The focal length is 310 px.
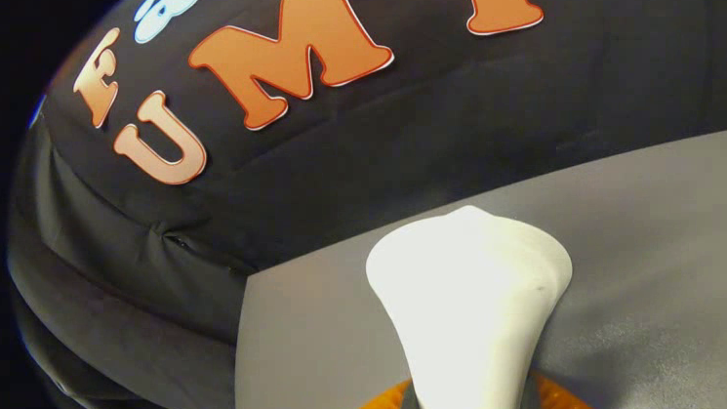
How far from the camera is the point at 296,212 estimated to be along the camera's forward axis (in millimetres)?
973

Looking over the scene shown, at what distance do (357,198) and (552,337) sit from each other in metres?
0.821

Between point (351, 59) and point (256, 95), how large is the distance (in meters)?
0.242

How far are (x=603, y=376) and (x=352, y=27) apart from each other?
2.447ft

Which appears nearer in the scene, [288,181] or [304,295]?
[304,295]

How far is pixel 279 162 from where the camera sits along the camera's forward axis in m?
0.841

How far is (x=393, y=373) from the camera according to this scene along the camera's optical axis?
0.519 feet

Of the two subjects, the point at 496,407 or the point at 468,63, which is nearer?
the point at 496,407

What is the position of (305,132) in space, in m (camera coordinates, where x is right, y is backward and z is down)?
(-0.157, -0.778, -0.210)

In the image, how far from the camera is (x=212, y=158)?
81.3 centimetres

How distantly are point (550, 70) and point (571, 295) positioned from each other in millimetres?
735

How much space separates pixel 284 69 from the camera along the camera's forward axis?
64.9 centimetres

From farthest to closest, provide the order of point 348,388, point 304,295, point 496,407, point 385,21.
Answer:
point 385,21
point 304,295
point 348,388
point 496,407

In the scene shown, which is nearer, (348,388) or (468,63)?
(348,388)

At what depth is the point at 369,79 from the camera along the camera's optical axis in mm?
680

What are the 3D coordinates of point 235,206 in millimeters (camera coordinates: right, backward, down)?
(-419, -951, -9)

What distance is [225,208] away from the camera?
0.956m

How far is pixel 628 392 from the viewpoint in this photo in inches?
2.99

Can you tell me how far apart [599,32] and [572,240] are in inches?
29.89

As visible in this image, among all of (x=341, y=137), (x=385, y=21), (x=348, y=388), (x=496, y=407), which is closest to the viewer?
(x=496, y=407)

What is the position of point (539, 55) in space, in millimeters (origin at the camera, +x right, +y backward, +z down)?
(372, -594, -439)

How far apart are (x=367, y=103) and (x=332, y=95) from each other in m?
0.090

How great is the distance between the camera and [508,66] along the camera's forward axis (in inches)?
24.80
